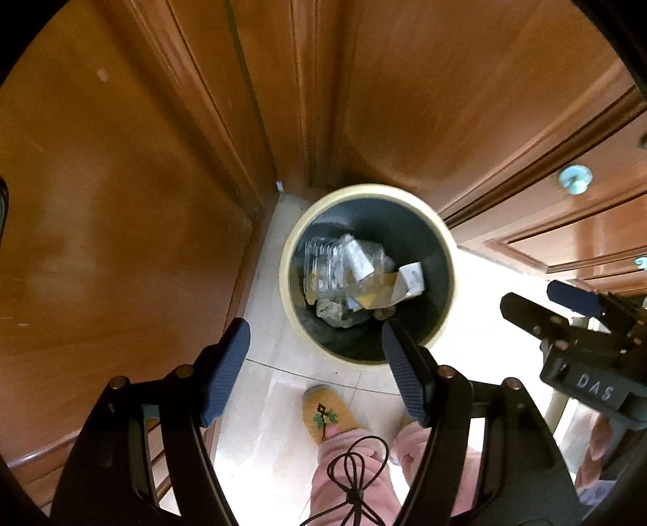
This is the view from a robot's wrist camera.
The z-distance from the camera to the surface at x=493, y=288 is 53.3 cm.
The z-distance from the camera to the surface at x=479, y=413 is 6.4 cm.
The z-distance from the camera to the surface at x=426, y=379 is 7.4 cm.
The z-distance from the camera to the surface at x=428, y=385 is 7.2 cm.
The z-distance from the camera to the surface at x=464, y=388 is 6.5 cm.
